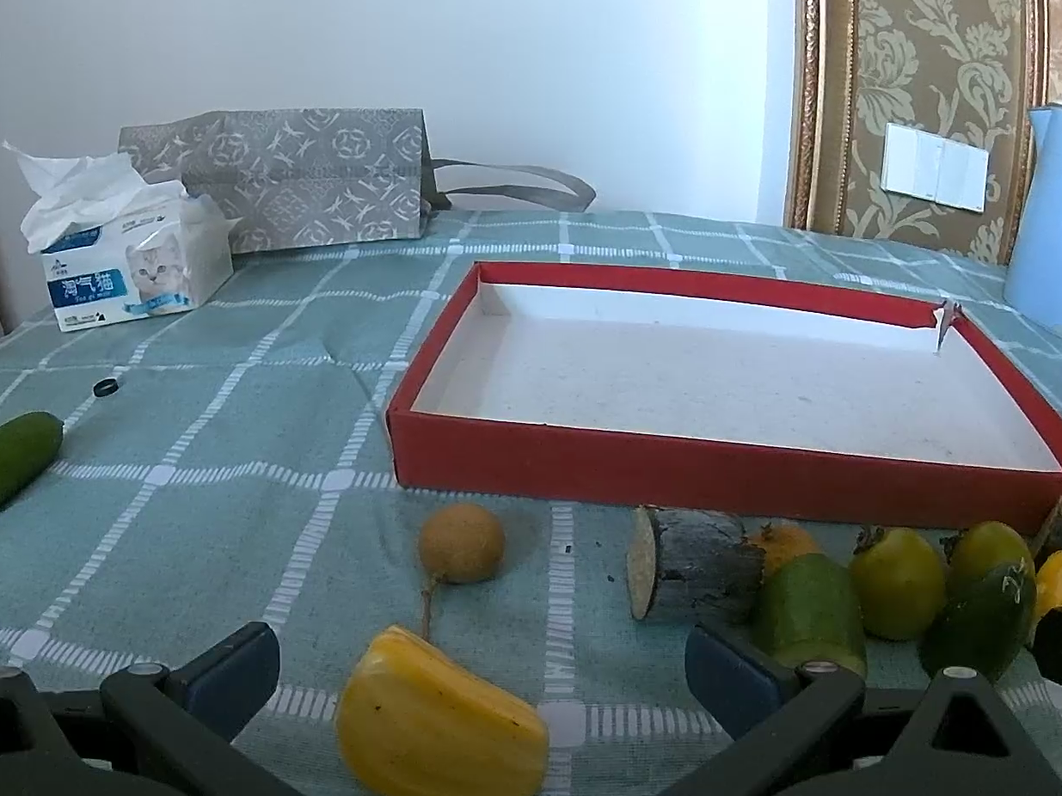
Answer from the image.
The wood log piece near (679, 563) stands three centimetres high.
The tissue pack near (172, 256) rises seven centimetres from the table.
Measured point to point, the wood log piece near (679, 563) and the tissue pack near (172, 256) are forty-one centimetres apart.
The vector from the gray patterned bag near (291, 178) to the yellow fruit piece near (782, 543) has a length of fifty centimetres.
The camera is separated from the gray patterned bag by fifty centimetres.
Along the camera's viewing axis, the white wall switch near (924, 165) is sixty-one centimetres out.
